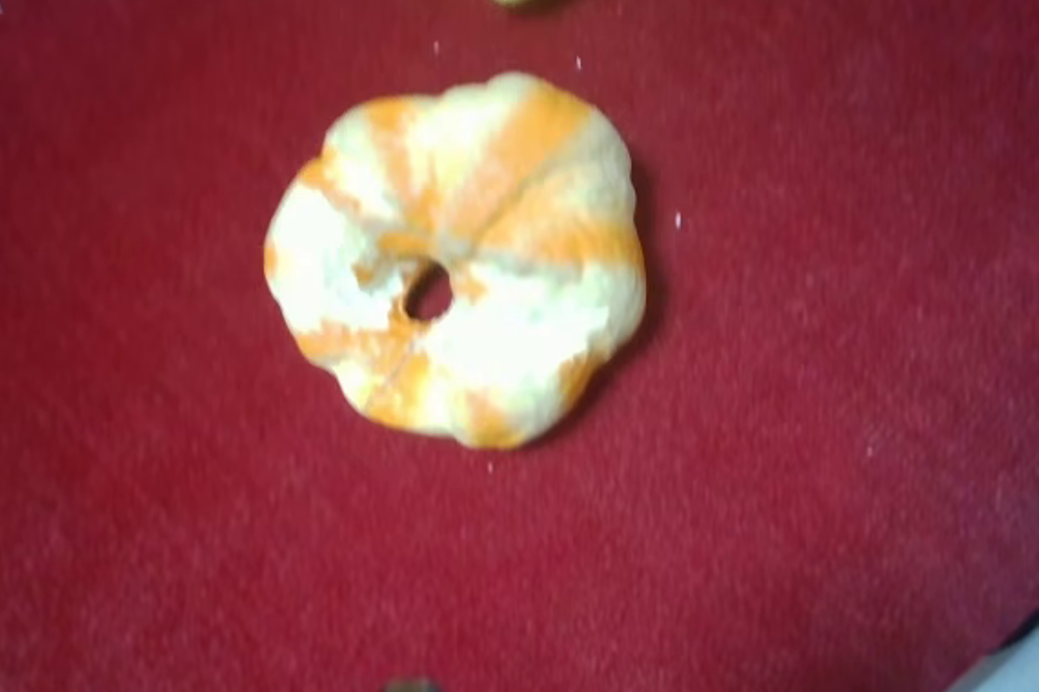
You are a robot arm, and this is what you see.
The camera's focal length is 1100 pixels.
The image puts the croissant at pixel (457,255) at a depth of 301 mm.
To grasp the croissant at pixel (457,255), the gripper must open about 102 mm.
